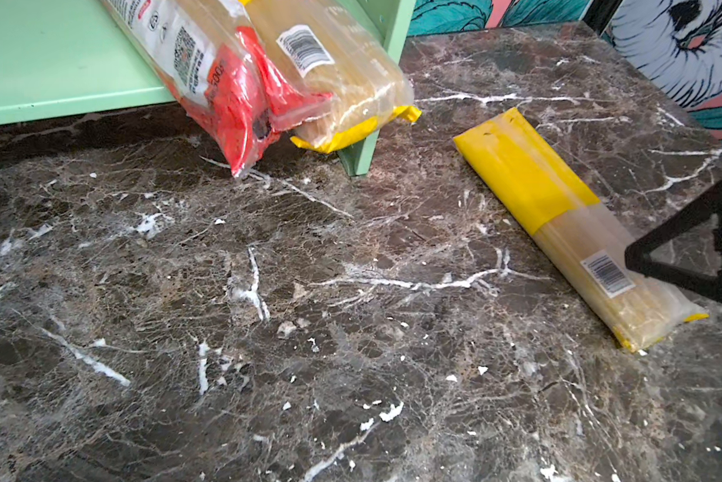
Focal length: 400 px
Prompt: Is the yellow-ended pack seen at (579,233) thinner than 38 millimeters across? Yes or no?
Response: no

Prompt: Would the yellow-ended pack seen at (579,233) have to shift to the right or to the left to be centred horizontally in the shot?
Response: left

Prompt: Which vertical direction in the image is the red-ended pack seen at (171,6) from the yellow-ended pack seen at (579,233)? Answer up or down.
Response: up

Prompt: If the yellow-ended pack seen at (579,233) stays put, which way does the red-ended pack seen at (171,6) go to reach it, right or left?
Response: right

